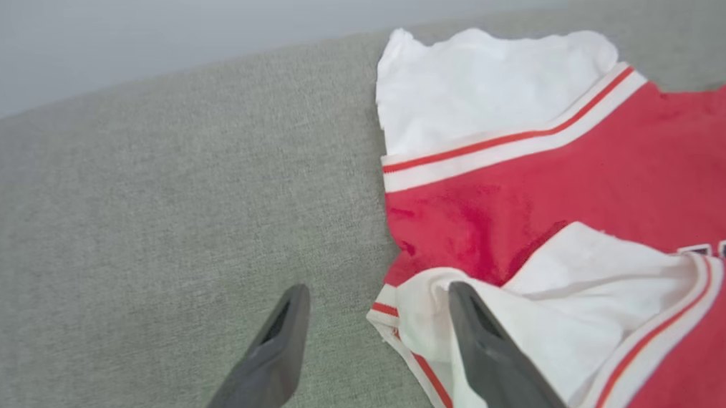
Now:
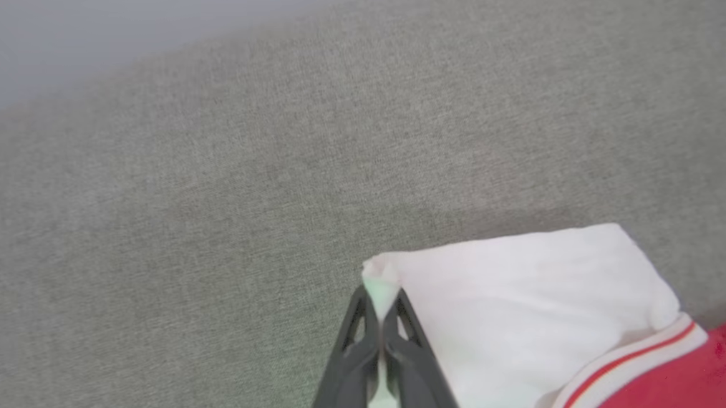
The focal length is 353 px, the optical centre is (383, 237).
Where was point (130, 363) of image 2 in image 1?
[228, 270]
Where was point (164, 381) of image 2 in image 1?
[260, 285]
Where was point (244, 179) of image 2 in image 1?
[344, 123]
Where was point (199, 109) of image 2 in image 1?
[307, 75]
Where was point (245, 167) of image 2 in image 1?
[345, 115]
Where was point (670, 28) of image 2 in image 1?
[676, 32]
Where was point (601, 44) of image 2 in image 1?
[625, 40]
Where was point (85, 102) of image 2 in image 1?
[210, 69]
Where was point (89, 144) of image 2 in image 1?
[211, 98]
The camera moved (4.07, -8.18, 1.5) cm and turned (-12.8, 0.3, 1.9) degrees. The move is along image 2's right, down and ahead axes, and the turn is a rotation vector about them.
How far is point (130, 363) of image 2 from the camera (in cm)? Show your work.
Same point in image 1: (228, 270)
Lens distortion: small
Without the rotation = (228, 270) rotated by (12.8, -0.3, -1.9) degrees = (225, 196)
Parallax in y = 196 − 363 = -167 px
Pixels from centre = 196 − 237 = -41 px
Depth = (focal length × move down − pixels from centre × move ahead) / parallax = (353 × (-8.18) − (-41) × 1.5) / (-167) = (-2887.54 − (-61.5)) / (-167) = -2826.04 / (-167) = 16.9 cm
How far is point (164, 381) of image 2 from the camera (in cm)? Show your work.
Same point in image 1: (260, 285)
Lens distortion: small
Without the rotation = (260, 285) rotated by (12.8, -0.3, -1.9) degrees = (259, 210)
Parallax in y = 210 − 381 = -171 px
Pixels from centre = 210 − 237 = -27 px
Depth = (focal length × move down − pixels from centre × move ahead) / parallax = (353 × (-8.18) − (-27) × 1.5) / (-171) = (-2887.54 − (-40.5)) / (-171) = -2847.04 / (-171) = 16.6 cm
